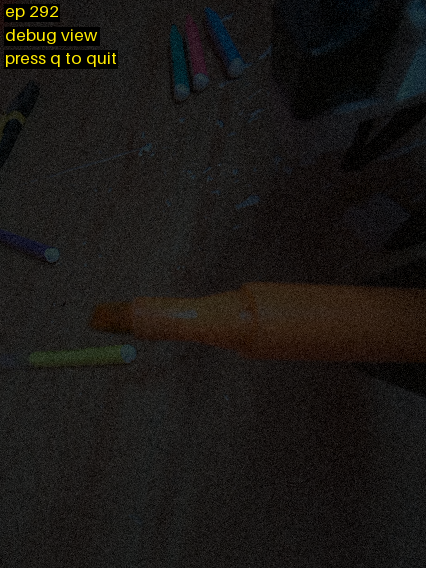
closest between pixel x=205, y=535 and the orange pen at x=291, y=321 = The orange pen at x=291, y=321.
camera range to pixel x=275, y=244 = 26 centimeters.
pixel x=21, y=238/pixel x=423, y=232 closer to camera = Pixel x=423, y=232.
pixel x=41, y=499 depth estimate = 22 centimeters.
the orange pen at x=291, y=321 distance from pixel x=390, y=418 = 17 centimeters.
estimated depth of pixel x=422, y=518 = 16 centimeters.
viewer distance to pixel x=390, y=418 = 18 centimeters.
